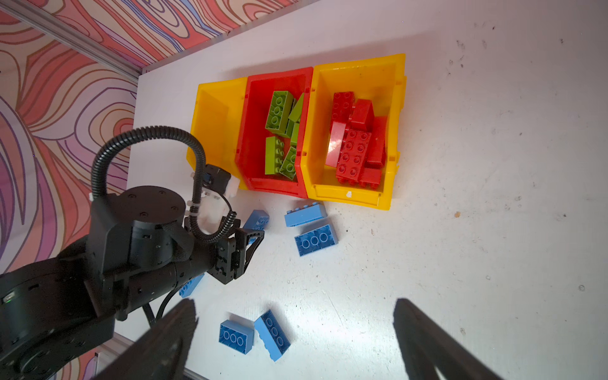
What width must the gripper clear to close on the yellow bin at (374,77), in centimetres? Best guess: 11.8 centimetres.
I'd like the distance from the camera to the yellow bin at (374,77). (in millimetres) 294 millimetres.
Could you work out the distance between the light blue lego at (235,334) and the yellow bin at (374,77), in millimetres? roughly 458 millimetres
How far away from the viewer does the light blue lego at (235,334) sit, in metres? I'd say 0.387 metres.
